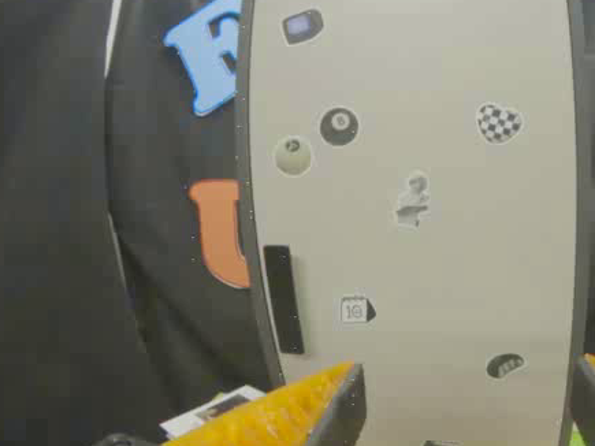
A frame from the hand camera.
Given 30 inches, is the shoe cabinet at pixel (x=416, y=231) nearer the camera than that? Yes
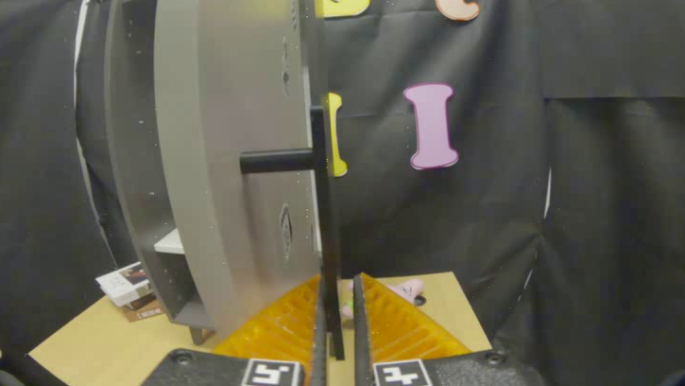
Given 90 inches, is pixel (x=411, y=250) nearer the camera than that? Yes
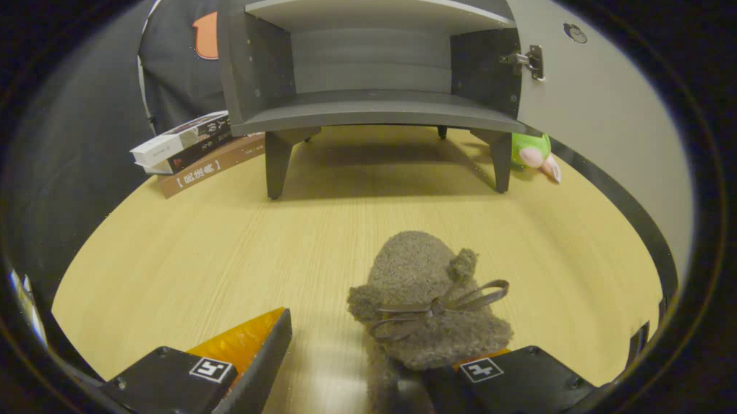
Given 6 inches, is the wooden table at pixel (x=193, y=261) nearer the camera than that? No
